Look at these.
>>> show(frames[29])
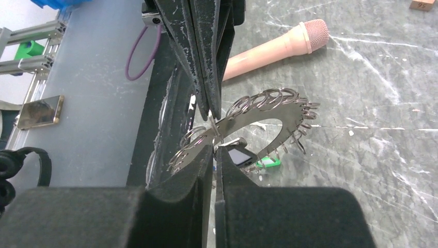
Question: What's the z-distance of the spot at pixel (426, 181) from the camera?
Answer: 26.6 centimeters.

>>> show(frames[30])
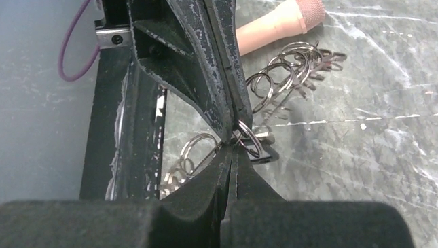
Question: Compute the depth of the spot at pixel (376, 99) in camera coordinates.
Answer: 32.9 centimeters.

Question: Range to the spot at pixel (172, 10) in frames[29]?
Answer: 11.9 centimeters.

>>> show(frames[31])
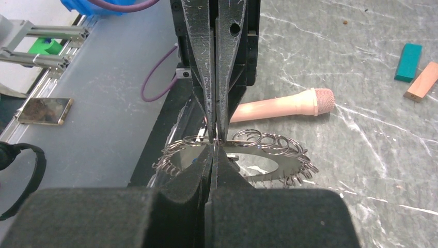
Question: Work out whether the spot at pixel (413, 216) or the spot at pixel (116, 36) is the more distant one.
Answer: The spot at pixel (116, 36).

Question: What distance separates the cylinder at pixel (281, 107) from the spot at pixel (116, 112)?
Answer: 38.2 centimeters.

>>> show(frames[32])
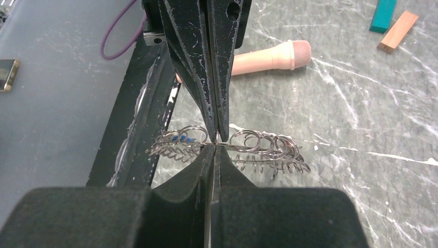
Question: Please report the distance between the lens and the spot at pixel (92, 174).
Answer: 40.1 centimeters.

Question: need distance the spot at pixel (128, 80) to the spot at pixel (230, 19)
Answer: 37.2 centimeters.

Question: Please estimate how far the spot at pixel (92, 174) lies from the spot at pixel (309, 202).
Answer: 45.1 centimeters.

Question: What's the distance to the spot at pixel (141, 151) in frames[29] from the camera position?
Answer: 43.1 centimeters.

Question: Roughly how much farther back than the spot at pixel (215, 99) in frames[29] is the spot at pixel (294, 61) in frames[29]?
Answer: 23.8 centimeters.

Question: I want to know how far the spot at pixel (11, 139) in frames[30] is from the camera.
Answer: 49.8 centimeters.

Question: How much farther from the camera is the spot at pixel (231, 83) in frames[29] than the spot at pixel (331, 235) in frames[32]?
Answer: 37.7 centimeters.

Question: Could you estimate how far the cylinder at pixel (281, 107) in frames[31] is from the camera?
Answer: 39.8 centimeters.

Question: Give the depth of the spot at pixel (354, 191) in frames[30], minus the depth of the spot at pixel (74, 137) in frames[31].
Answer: -22.2 centimeters.

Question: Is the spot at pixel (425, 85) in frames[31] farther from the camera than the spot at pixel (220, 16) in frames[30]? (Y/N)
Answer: Y.

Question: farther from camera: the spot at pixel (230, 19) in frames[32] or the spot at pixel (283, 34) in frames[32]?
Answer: The spot at pixel (283, 34) in frames[32].

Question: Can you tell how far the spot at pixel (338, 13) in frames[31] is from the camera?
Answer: 49.6 centimeters.

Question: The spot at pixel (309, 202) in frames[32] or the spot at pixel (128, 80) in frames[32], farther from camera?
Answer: The spot at pixel (128, 80) in frames[32].

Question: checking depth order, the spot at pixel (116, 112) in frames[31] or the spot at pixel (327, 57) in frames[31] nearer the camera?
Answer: The spot at pixel (327, 57) in frames[31].

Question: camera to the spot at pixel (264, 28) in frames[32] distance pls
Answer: 43.1 centimeters.

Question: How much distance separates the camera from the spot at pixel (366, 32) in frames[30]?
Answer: 35.3 centimeters.

